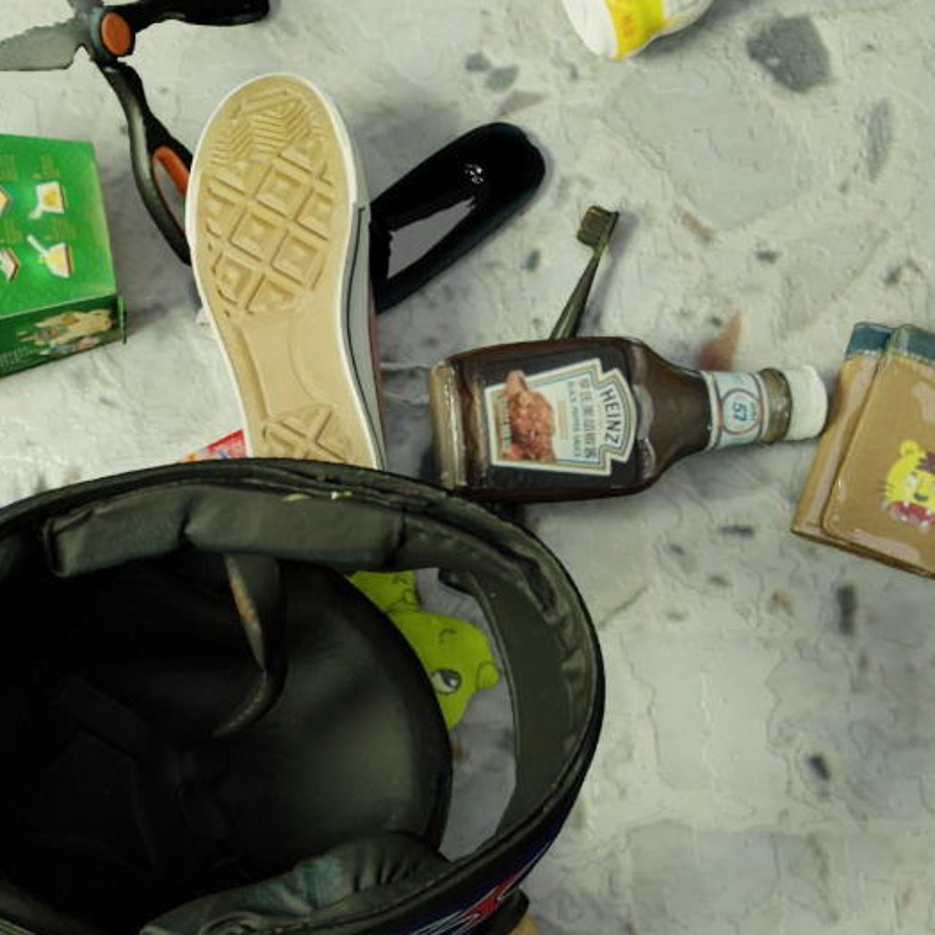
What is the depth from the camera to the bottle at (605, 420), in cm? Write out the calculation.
Opposite edges: (431, 430), (828, 402)
True size across the view ≈ 19.6 cm
Size in the image = √((828 - 431)² + (430 - 402)²) = 398 px
Focal length ≈ 1630 px
Distance = focal length · true size / size in the image = 1630 · 19.6 / 398 = 80.3 cm
